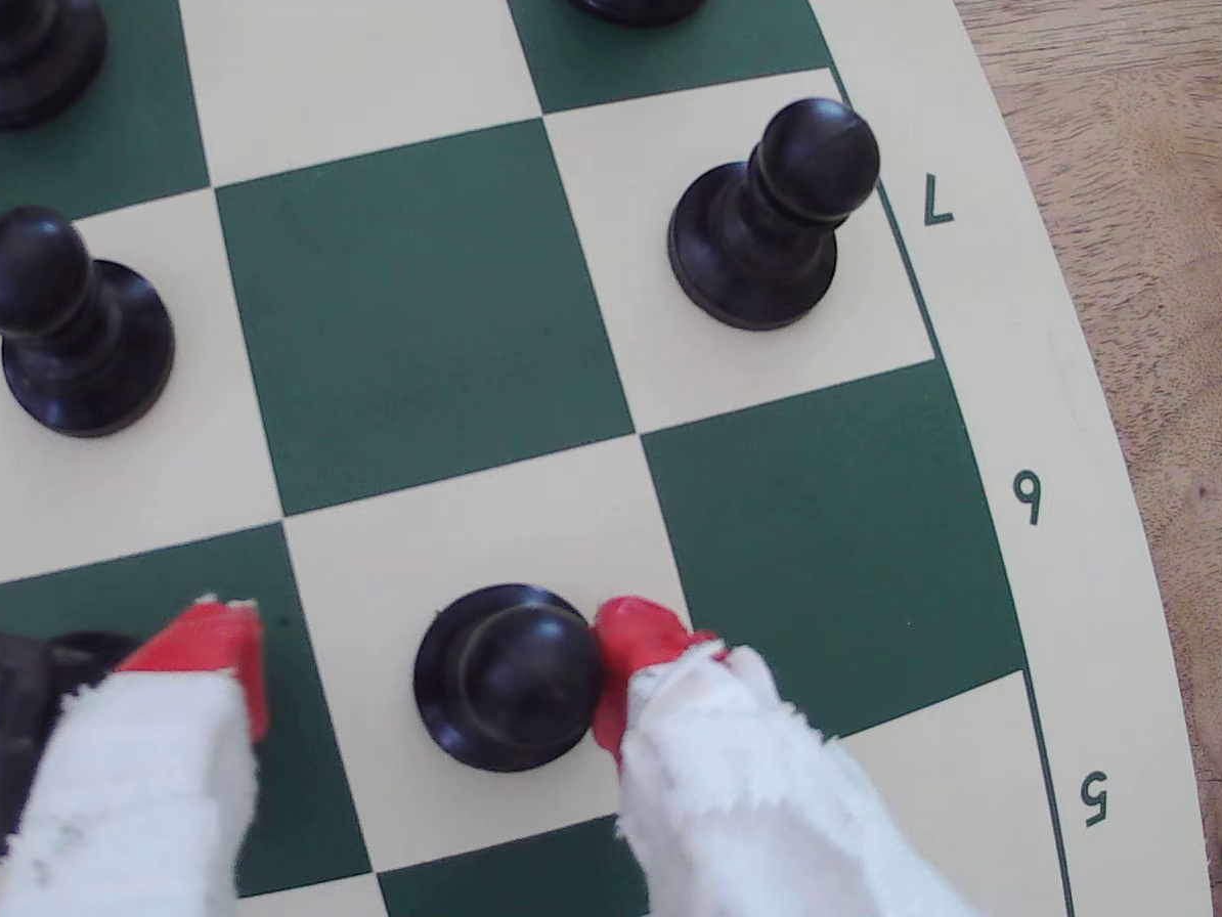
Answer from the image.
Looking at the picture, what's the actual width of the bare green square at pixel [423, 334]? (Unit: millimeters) 37 mm
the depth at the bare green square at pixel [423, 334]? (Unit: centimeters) 13.2 cm
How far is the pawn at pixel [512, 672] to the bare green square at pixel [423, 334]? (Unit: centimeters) 4.3 cm
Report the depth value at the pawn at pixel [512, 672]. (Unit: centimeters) 10.3 cm
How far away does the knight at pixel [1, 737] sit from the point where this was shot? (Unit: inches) 3.8 in
